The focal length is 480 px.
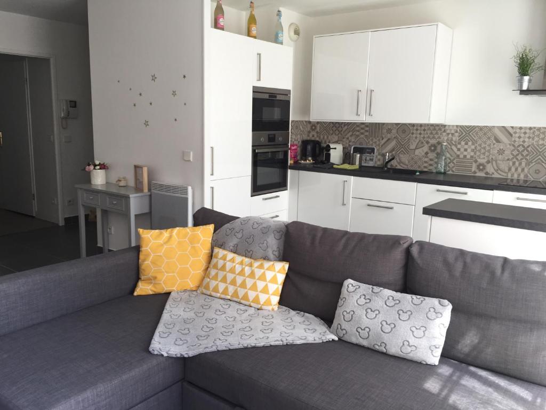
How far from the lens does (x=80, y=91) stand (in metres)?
6.04

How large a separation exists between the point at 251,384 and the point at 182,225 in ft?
7.52

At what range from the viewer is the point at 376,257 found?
7.29ft

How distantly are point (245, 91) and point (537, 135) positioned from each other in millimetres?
2502

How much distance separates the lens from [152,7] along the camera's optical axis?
12.9 ft

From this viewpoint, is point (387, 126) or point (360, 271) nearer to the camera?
point (360, 271)

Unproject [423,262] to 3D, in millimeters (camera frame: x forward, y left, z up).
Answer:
(2104, -659, -253)

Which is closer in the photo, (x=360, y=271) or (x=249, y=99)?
(x=360, y=271)

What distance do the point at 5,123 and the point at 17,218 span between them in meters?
1.35

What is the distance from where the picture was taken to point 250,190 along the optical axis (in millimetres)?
4410

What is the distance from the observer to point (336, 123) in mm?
5191

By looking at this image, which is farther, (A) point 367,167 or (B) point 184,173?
(A) point 367,167

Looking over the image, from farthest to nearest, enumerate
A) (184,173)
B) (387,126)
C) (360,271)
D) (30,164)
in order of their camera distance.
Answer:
(30,164), (387,126), (184,173), (360,271)

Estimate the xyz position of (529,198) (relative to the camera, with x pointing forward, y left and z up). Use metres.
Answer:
(3.62, -1.93, 0.05)

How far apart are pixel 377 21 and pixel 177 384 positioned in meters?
3.94

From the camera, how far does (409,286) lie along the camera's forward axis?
2154mm

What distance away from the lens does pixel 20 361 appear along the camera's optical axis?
1.92m

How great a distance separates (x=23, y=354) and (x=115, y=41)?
3.09m

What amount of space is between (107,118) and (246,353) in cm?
322

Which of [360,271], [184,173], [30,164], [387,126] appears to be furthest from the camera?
[30,164]

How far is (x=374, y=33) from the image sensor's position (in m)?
4.34

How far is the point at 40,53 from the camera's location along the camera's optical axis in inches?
218

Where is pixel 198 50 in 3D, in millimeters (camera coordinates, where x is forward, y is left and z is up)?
(3707, 577, 1189)
